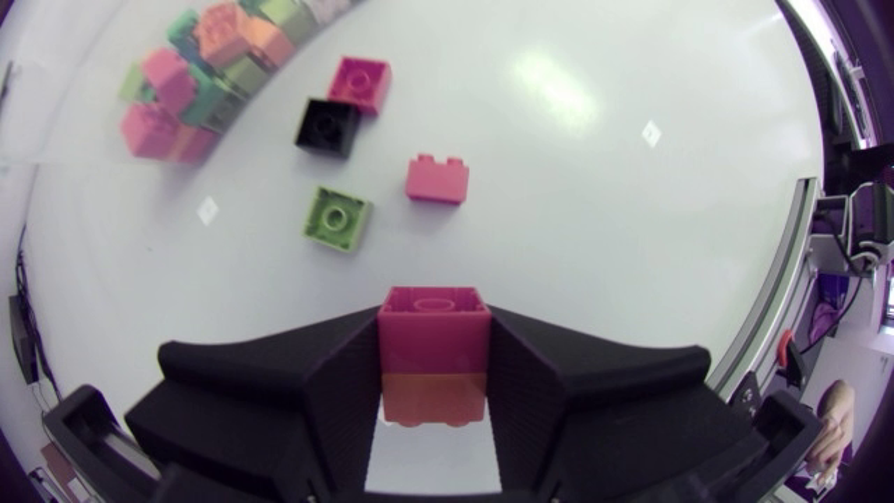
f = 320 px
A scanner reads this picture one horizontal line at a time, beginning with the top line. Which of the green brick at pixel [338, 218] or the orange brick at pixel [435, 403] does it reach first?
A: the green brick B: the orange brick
A

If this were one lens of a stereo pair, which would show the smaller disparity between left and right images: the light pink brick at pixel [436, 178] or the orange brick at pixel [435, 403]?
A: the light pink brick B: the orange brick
A

